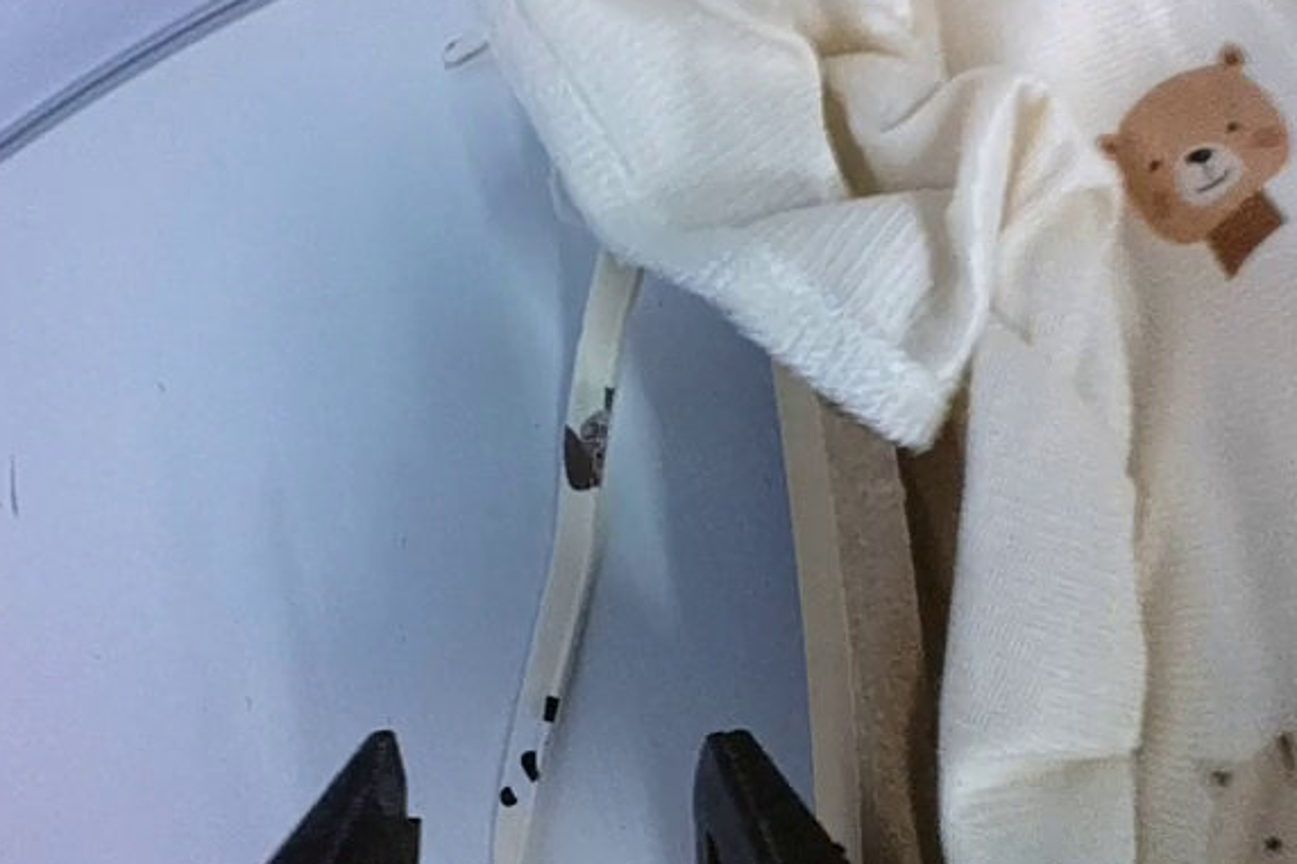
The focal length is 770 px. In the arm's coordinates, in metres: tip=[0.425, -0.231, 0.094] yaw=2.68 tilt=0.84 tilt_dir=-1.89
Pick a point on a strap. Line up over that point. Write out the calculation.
Strap: pixel (556, 642)
Going straight down, the gripper lands at: (625, 727)
Gap right in the picture ≈ -0.017 m
Gap up in the picture ≈ 0.022 m
Picture right, in the arm's axes = (cos(yaw), sin(yaw)) = (cos(2.68), sin(2.68)) = (-0.895, 0.445)
Picture up, in the arm's axes = (-sin(yaw), cos(yaw)) = (-0.445, -0.895)
Move = gap right · picture right + gap up · picture up = -0.017 · (-0.895, 0.445) + 0.022 · (-0.445, -0.895) = (0.005, -0.027) m
Target = tip + move = (0.425, -0.231) + (0.005, -0.027) = (0.430, -0.258) m
Distance to move = √(0.005² + (-0.027)²) = 0.027 m
Lined up already (within 0.02 m)? 0.027 ≥ 0.02, so no
